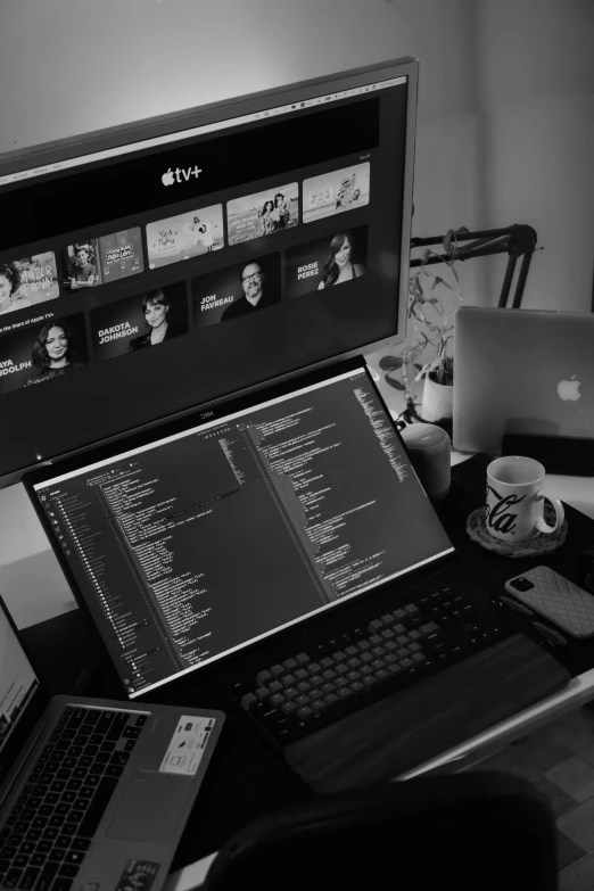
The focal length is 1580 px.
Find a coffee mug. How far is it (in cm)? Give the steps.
Position in the image: (518, 500)
Edge pixels: (509, 455), (526, 541)
Size in the image = √((526 − 509)² + (541 − 455)²) = 88 px
Real size ≈ 10.1 cm
Distance from the camera = focal length × real size ÷ size in the image = 1580 × 10.1 ÷ 88 = 181.3 cm
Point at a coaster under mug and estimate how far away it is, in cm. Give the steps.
Position in the image: (516, 546)
Edge pixels: (467, 531), (564, 539)
Size in the image = √((564 − 467)² + (539 − 531)²) = 97 px
Real size ≈ 11.4 cm
Distance from the camera = focal length × real size ÷ size in the image = 1580 × 11.4 ÷ 97 = 185.7 cm
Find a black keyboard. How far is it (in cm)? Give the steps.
Position in the image: (366, 662)
Edge pixels: (248, 712), (489, 610)
Size in the image = √((489 − 248)² + (712 − 610)²) = 262 px
Real size ≈ 27.4 cm
Distance from the camera = focal length × real size ÷ size in the image = 1580 × 27.4 ÷ 262 = 165.2 cm
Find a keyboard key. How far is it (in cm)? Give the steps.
Position in the image: (97, 807)
Edge pixels: (83, 836), (112, 777)
Size in the image = √((112 − 83)² + (836 − 777)²) = 66 px
Real size ≈ 6.3 cm
Distance from the camera = focal length × real size ÷ size in the image = 1580 × 6.3 ÷ 66 = 150.8 cm
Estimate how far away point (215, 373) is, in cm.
178.8
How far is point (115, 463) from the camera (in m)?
1.693
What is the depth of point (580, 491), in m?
1.952
